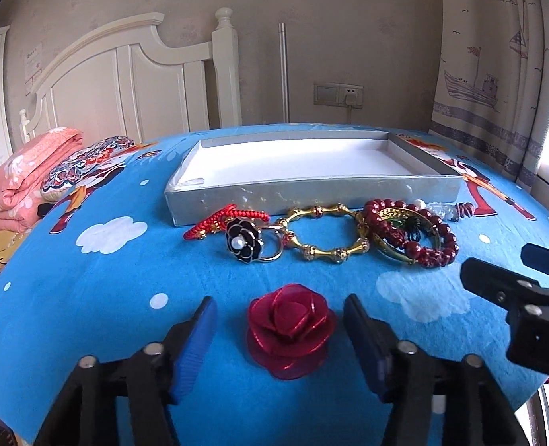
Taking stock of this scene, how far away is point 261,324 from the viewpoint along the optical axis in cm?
9.6

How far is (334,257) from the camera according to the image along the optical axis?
15.3 centimetres

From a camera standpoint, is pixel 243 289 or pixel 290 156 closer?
pixel 243 289

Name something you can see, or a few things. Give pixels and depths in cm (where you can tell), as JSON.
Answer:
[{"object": "gold bamboo bangle", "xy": [324, 232]}, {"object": "curtain", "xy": [492, 76]}, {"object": "empty grey box", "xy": [313, 199], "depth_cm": 20.0}, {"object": "red rose brooch", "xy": [289, 334], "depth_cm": 9.2}, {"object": "red cord bracelet", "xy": [222, 218]}, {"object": "white headboard", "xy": [130, 81], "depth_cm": 75.1}]

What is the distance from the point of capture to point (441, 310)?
0.114 meters

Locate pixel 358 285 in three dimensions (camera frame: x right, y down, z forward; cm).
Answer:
(5.0, 3.7, 13.7)

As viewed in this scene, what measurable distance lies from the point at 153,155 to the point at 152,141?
0.112 meters

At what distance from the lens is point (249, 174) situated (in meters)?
0.273

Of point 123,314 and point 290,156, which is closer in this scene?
point 123,314

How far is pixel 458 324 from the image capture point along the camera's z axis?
0.103 m

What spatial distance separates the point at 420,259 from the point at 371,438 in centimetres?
11.3

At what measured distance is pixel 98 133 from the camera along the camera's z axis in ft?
2.887

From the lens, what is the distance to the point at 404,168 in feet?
0.948

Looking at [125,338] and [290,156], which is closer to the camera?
[125,338]

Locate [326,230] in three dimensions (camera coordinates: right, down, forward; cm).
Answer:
(4.0, 0.5, 18.5)

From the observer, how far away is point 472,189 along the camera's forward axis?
0.834ft

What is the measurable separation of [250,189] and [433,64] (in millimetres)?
934

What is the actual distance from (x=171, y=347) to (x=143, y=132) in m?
1.038
